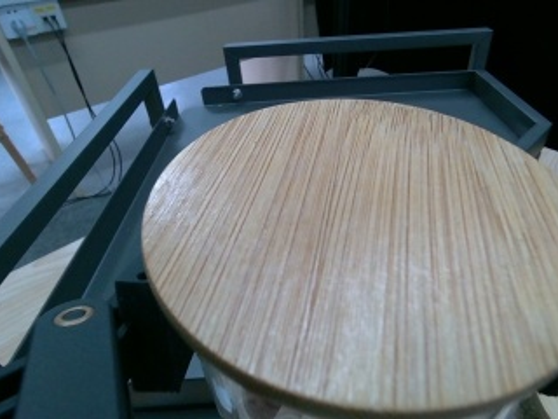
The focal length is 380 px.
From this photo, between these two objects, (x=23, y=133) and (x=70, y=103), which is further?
(x=23, y=133)

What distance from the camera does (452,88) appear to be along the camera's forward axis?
0.361m

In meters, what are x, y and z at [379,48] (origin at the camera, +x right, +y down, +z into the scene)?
(0.095, -0.152, 0.351)

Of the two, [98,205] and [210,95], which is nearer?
[210,95]

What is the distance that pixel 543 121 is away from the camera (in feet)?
0.852

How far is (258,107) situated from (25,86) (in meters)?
1.380

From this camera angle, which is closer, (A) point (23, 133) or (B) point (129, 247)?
(B) point (129, 247)

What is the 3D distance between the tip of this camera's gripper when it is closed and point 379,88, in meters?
0.299

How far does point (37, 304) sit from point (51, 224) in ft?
4.402

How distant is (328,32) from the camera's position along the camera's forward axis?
134.7 cm

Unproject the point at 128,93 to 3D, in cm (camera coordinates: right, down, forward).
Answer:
(-11.0, -8.5, 28.6)

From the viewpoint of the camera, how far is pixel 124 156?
182.4cm

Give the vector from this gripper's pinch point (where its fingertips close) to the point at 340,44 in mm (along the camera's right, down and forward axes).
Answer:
(40, -162, 239)

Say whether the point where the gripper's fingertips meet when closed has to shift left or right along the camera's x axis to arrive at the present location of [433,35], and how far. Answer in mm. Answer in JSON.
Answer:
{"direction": "right", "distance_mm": 125}

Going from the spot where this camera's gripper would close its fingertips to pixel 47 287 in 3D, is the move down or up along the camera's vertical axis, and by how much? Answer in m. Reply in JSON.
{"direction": "down", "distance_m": 0.068}

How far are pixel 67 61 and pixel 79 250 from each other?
147.1 centimetres

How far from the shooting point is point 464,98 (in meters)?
0.343

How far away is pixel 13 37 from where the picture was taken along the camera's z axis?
1277 millimetres

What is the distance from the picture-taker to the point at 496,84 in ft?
1.032

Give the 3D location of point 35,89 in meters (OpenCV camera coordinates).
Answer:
(-0.865, -0.427, 1.411)

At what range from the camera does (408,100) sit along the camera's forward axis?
354 mm

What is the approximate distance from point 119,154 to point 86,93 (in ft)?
1.243

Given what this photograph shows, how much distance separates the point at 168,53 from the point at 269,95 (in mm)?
1387

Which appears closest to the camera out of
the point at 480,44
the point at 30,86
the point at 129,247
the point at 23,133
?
the point at 129,247

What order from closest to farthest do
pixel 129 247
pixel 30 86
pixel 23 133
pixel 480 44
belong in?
pixel 129 247
pixel 480 44
pixel 30 86
pixel 23 133

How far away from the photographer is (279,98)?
0.379 m

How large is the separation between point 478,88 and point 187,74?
1.521 meters
